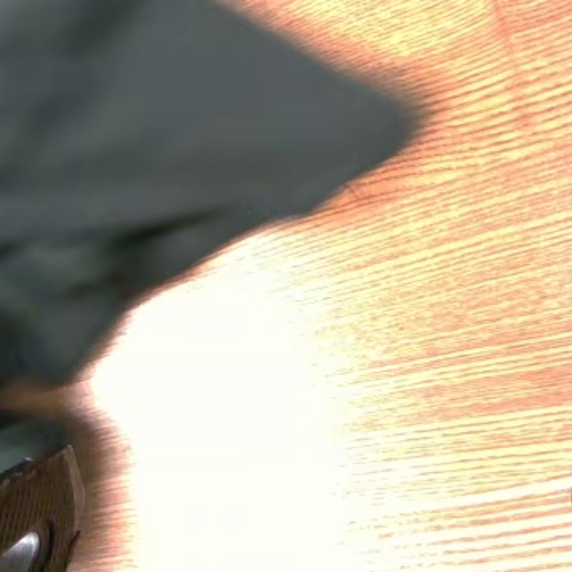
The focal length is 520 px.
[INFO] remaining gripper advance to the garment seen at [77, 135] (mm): 190
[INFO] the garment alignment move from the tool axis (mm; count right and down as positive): (-131, -33)
